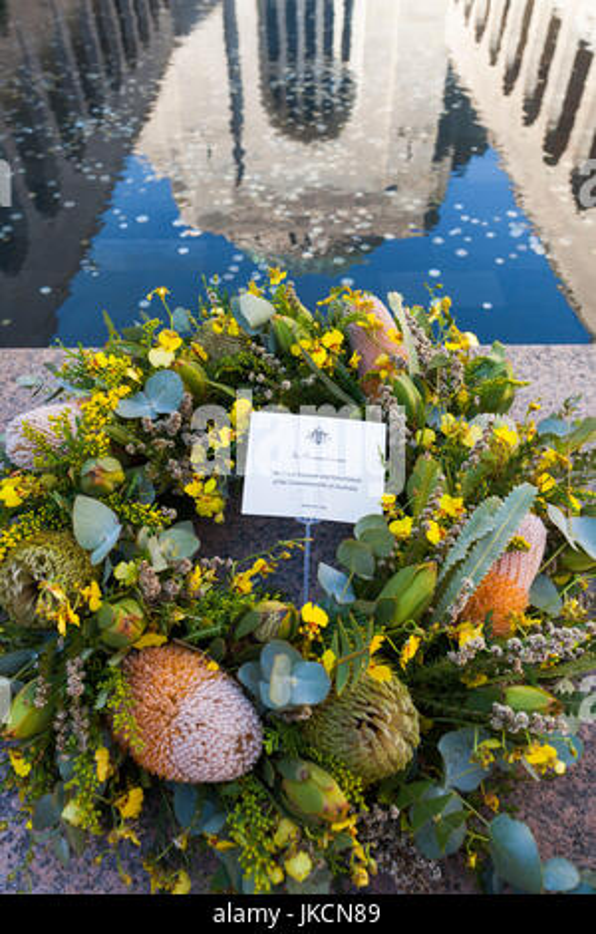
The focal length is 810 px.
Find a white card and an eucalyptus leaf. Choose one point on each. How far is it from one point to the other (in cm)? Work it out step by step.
White card: pixel (314, 467), depth ≈ 63.7 cm
Eucalyptus leaf: pixel (515, 853), depth ≈ 47.9 cm
Offset in the image plane ≈ 25.4 cm
Depth offset = 63.7 − 47.9 = 15.8 cm
Distance = √(offset in the image plane² + depth offset²) = √(25.4² + 15.8²) = 29.9 cm
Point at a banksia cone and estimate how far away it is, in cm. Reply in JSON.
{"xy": [189, 718], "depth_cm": 51.1}
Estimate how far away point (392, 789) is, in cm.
52.7
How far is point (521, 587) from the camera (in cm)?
58.2
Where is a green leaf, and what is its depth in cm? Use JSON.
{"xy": [489, 547], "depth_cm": 53.3}
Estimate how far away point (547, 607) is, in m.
0.588
